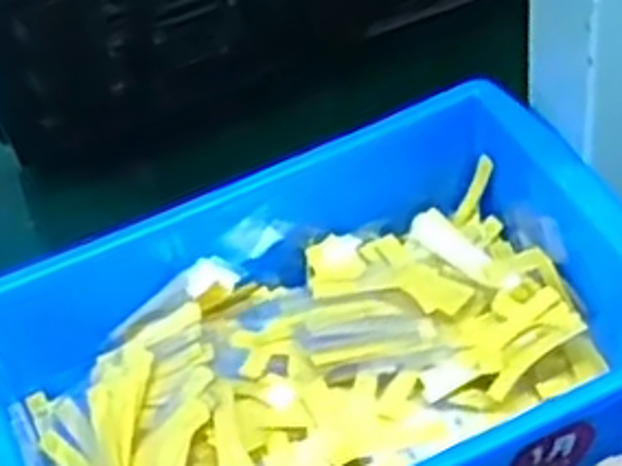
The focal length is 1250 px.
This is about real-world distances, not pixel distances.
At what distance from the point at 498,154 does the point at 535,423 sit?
11.3cm

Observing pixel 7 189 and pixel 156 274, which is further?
pixel 7 189

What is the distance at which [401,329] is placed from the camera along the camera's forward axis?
40.5 cm

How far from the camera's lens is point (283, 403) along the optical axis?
0.388 meters

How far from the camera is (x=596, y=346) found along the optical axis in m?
0.414

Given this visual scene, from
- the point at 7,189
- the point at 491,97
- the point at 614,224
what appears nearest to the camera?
the point at 614,224

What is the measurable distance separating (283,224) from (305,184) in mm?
16

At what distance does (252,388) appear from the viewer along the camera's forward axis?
0.393 meters

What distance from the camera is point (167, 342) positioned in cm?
42.0

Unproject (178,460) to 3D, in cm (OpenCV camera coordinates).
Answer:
(-4.0, 6.9, 38.5)

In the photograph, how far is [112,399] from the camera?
399 millimetres

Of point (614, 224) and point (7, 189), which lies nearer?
point (614, 224)

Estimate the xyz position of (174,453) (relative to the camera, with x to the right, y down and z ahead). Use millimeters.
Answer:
(-41, 67, 386)

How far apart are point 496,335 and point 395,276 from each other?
0.041 meters

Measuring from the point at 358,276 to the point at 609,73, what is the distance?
11.3 centimetres

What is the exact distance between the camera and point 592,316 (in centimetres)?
40.9

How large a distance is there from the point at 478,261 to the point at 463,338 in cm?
2.7

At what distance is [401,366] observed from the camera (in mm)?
395

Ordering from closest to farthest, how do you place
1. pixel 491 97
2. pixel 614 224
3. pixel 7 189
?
pixel 614 224, pixel 491 97, pixel 7 189

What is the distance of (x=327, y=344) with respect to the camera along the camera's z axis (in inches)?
15.94

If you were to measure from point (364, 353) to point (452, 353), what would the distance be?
0.092 ft

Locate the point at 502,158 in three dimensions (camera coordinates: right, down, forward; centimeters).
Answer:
(6.6, -2.6, 42.7)
